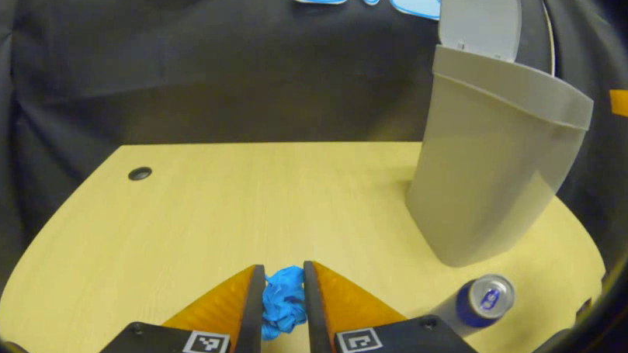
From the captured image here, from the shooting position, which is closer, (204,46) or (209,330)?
(209,330)

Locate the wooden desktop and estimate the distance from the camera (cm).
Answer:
(217, 213), 37.3 cm

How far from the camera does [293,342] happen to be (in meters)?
0.203

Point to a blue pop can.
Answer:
[480,302]

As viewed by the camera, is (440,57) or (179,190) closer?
(440,57)

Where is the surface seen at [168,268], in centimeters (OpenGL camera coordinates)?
(-18.8, -14.4, -26.8)

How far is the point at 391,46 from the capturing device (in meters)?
0.465

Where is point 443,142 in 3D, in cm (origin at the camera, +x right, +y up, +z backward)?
(18.4, 5.0, -31.2)

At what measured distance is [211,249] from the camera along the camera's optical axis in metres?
0.310

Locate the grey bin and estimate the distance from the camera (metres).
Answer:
(487, 167), 0.231 metres

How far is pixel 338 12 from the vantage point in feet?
1.364

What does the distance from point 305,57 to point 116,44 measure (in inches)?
18.21

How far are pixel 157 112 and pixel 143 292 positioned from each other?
46.9 centimetres

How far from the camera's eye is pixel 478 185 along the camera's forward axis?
247 mm

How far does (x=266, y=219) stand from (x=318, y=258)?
11.1 centimetres

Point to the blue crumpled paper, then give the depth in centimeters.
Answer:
(282, 305), 11.6 centimeters

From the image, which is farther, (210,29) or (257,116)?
(257,116)

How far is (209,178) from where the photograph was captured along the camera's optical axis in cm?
45.1

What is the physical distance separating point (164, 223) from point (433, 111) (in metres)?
0.457

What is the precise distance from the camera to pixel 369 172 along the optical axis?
20.05 inches

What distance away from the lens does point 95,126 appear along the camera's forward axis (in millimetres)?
475
